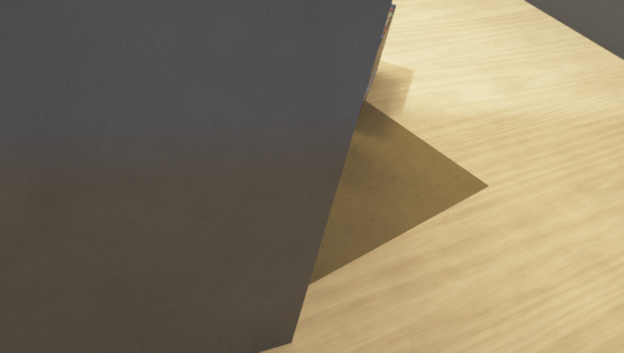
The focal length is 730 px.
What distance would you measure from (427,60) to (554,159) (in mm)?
189

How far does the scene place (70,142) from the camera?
276mm

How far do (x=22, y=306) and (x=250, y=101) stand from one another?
0.438ft

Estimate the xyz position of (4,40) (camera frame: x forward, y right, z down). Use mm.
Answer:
(239, -101, -45)

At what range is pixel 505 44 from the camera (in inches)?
34.80

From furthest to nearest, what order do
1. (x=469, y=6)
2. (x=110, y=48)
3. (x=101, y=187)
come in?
1. (x=469, y=6)
2. (x=101, y=187)
3. (x=110, y=48)

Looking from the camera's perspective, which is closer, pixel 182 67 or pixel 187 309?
pixel 182 67

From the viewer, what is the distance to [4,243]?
0.953 feet

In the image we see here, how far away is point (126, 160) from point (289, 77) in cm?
7.6

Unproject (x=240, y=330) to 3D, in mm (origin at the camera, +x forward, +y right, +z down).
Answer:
(407, -40, 86)

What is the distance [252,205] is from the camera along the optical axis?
34.8 centimetres

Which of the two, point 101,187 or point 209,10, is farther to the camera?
point 101,187

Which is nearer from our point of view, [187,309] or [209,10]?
[209,10]

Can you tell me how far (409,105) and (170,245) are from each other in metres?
0.42

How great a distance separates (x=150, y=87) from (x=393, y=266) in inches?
11.19

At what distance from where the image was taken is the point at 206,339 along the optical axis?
396 mm

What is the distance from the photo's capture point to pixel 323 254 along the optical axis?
511 mm

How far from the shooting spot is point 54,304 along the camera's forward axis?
0.33 m

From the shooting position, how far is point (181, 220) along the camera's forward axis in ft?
1.08

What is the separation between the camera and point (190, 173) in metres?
0.32

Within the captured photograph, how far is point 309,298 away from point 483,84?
40.4 cm

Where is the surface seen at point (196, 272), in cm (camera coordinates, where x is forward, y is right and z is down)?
(35.8, -5.7, 4.7)

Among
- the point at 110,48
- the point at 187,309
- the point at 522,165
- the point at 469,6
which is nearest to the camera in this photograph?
the point at 110,48
